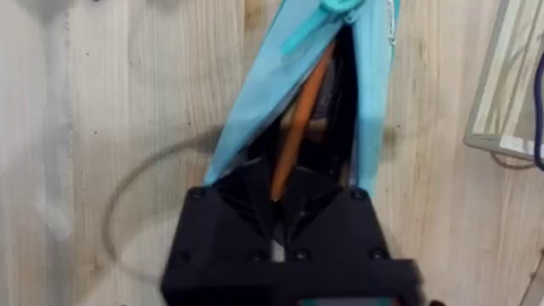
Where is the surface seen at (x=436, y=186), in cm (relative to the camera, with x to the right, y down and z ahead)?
(13.8, 3.3, 26.6)

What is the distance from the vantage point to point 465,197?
0.268 m

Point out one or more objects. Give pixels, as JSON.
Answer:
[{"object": "orange pen", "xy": [299, 127]}]

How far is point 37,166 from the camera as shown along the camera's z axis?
0.823 feet

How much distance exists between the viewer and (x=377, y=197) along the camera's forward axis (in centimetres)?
26.5

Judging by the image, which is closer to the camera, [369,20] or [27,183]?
[369,20]

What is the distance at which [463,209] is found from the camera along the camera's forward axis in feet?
0.883

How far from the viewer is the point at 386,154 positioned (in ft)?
0.859

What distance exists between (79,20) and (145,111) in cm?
8.6

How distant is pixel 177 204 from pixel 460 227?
244mm

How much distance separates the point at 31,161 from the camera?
25.0cm

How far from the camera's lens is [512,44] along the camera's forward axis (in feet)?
0.825

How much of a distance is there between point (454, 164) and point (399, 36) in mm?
118

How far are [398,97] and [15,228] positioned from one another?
33.3 centimetres

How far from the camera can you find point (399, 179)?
26.5 centimetres

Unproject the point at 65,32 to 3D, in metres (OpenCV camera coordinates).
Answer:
(-0.165, -0.091, 0.243)

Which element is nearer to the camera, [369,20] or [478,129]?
[369,20]
